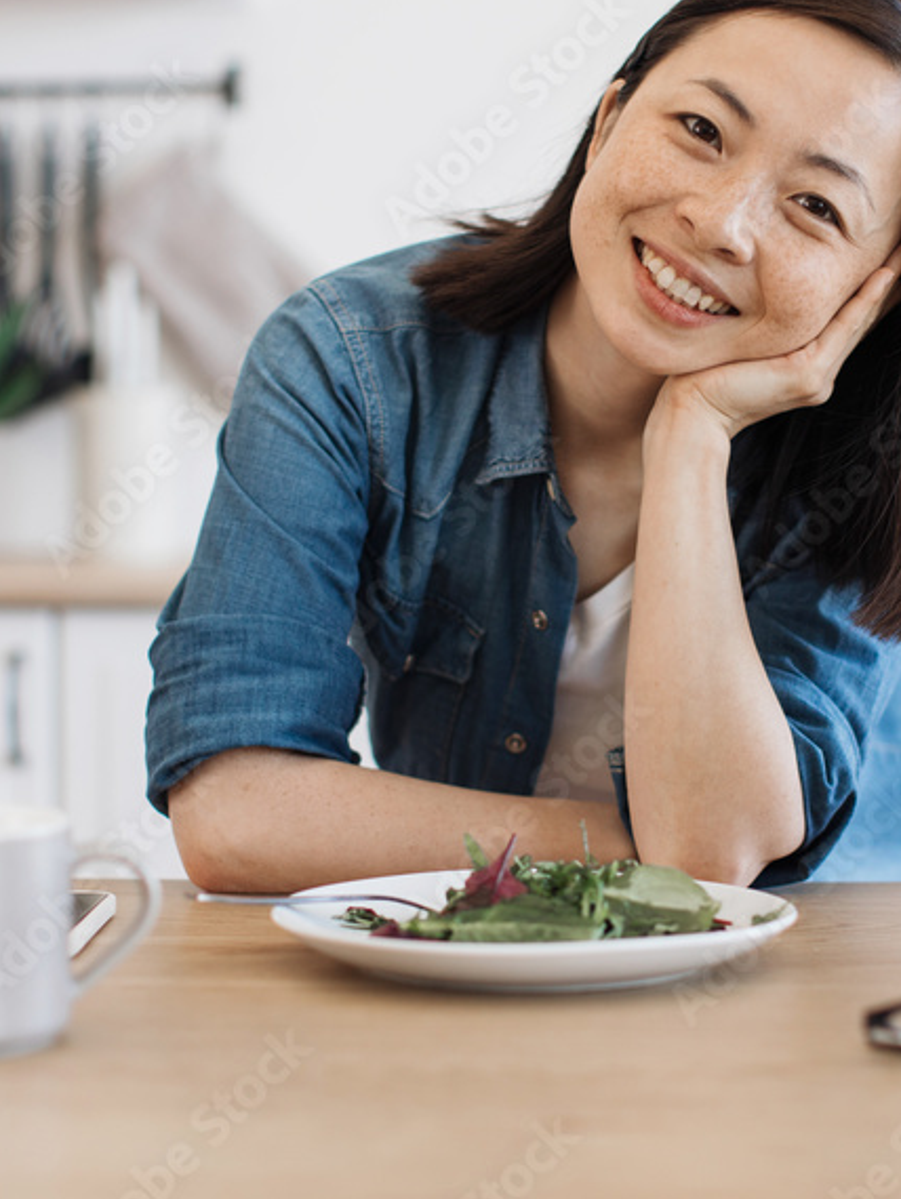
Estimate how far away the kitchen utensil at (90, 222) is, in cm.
273.4
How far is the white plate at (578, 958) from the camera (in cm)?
76.0
